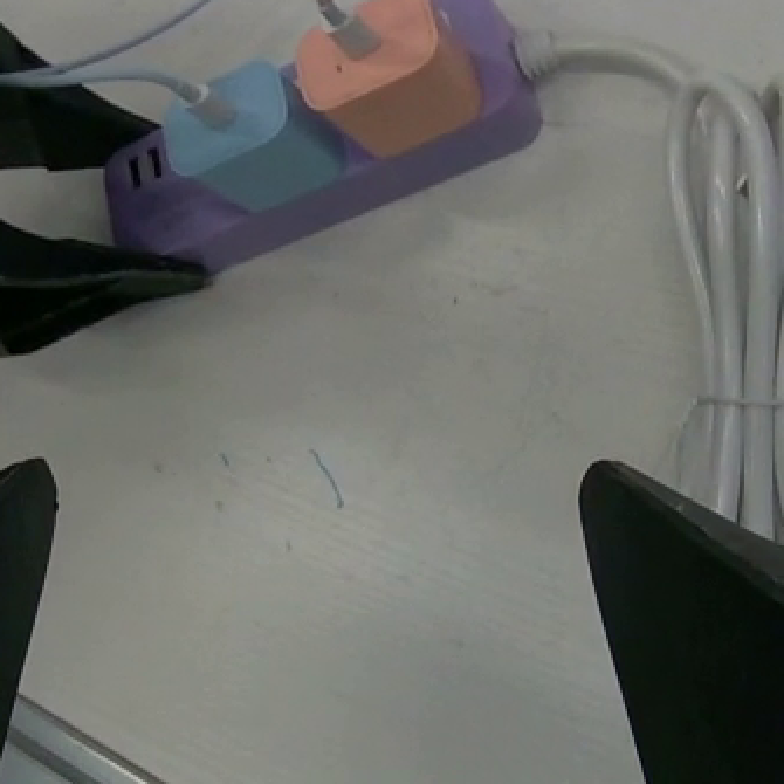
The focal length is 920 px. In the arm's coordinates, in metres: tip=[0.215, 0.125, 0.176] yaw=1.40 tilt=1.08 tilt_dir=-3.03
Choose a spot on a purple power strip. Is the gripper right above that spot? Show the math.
Purple power strip: at (169, 216)
Spot straight below the gripper: (559, 489)
Offset right in the picture ≈ -0.127 m
Offset up in the picture ≈ 0.098 m
Picture right, in the arm's axes = (cos(yaw), sin(yaw)) = (cos(1.40), sin(1.40)) = (0.170, 0.985)
Picture up, in the arm's axes = (-sin(yaw), cos(yaw)) = (-0.985, 0.170)
Move = offset right × picture right + offset up × picture up = -0.127 × (0.170, 0.985) + 0.098 × (-0.985, 0.170) = (-0.118, -0.108) m
Target = tip + move = (0.215, 0.125) + (-0.118, -0.108) = (0.097, 0.017) m
Distance to move = √((-0.118)² + (-0.108)²) = 0.160 m
Lined up (within 0.02 m)? 0.160 ≥ 0.02, so no
